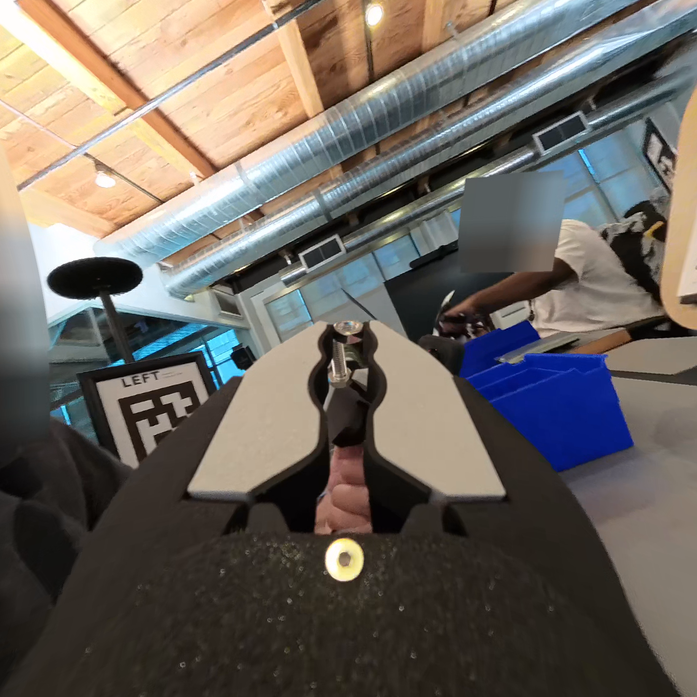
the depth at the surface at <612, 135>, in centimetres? 476.9 cm
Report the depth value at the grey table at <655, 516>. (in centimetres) 23.3 cm
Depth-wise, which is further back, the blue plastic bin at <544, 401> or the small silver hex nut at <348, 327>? The blue plastic bin
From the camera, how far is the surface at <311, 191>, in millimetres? 3411 mm
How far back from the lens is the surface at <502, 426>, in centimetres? 7.8 cm
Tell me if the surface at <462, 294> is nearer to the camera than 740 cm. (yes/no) Yes
